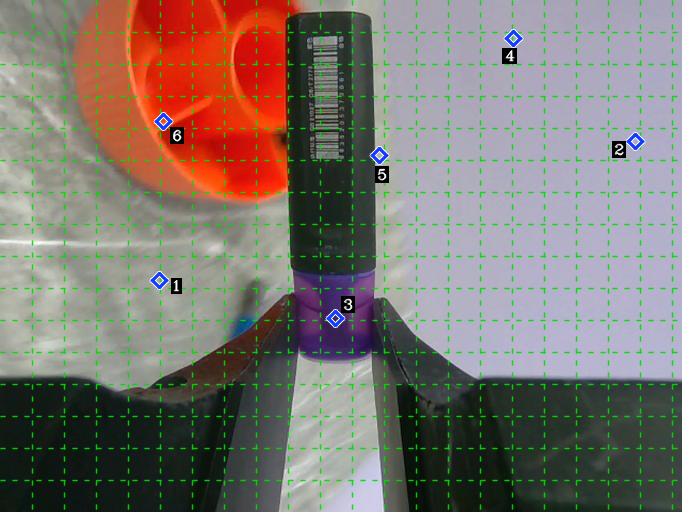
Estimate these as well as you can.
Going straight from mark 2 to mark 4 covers 151 mm.
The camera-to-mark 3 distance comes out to 132 mm.
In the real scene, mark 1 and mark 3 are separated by 245 mm, point to point.
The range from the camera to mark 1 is 330 mm.
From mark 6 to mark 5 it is 330 mm.
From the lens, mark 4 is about 409 mm away.
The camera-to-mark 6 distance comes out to 221 mm.
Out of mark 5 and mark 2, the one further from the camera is mark 5.
